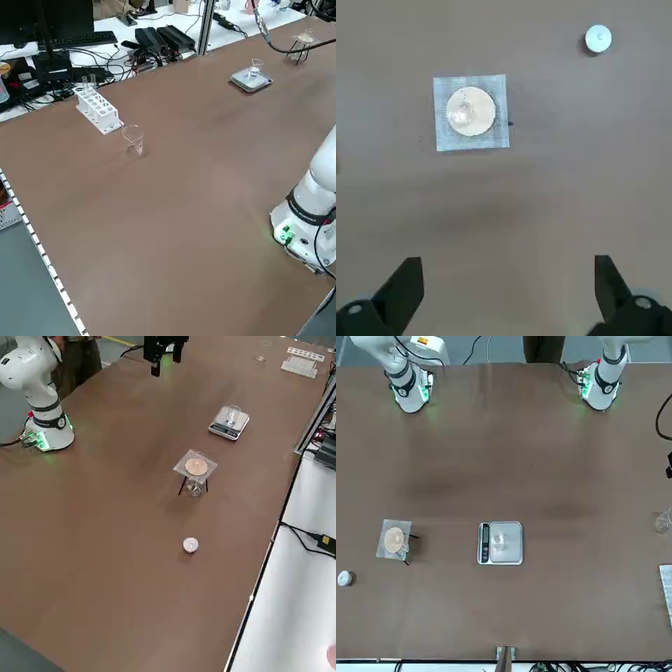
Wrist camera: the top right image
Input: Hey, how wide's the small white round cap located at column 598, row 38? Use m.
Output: approx. 0.052 m
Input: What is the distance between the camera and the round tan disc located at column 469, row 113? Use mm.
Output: approx. 498 mm
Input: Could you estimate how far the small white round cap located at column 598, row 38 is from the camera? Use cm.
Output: approx. 57.4 cm
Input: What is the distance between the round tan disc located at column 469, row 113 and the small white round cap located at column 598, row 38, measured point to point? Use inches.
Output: approx. 11.6 in
